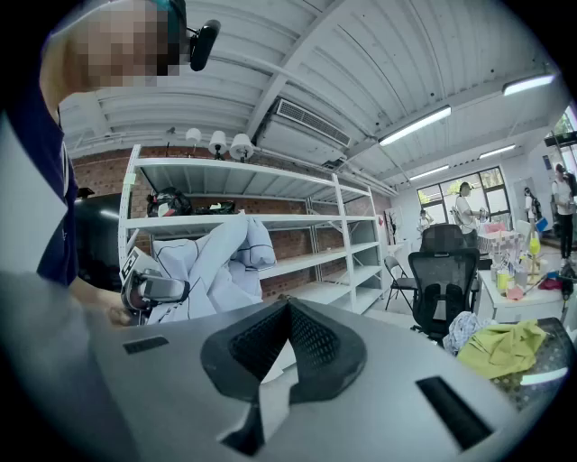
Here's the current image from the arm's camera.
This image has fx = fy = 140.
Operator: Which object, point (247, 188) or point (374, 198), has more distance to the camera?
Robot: Point (374, 198)
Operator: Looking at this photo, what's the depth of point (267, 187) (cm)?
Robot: 143 cm
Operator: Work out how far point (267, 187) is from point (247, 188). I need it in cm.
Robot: 22 cm
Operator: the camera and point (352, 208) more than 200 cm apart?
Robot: Yes
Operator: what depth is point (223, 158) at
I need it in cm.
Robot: 99 cm
